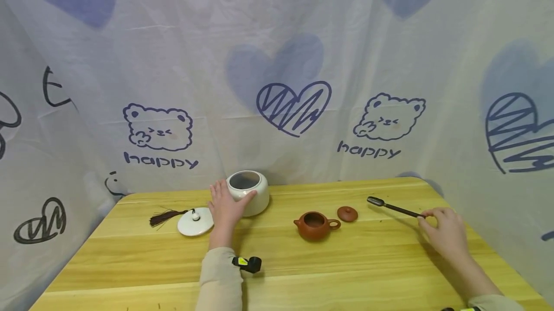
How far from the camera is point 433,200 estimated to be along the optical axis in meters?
0.651

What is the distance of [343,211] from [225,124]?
418 mm

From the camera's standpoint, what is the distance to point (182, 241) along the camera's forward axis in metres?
0.560

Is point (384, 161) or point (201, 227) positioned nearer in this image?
point (201, 227)

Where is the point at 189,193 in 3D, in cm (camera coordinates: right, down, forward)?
(-29.2, 13.8, 71.1)

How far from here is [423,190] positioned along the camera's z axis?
69.1cm

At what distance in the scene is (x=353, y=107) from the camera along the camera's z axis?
0.570 metres

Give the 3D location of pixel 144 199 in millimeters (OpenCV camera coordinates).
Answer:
(-434, 157, 701)

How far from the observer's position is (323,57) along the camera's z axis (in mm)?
488

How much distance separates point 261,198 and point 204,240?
0.617ft

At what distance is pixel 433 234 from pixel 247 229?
16.84 inches

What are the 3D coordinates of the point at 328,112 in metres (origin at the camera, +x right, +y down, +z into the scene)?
(0.132, -0.128, 0.573)

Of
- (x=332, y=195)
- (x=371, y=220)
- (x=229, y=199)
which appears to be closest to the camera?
(x=229, y=199)

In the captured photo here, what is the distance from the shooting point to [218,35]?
0.438 meters

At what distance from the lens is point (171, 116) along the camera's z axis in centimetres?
56.0

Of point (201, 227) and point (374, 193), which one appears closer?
point (201, 227)

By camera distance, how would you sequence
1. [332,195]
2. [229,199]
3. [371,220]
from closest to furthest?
[229,199] < [371,220] < [332,195]

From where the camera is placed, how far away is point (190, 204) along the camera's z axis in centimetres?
66.7

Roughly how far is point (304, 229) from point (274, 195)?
19.0cm

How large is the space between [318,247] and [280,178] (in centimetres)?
26.5

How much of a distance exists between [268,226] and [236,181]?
0.186 m

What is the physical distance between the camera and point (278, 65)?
484 mm
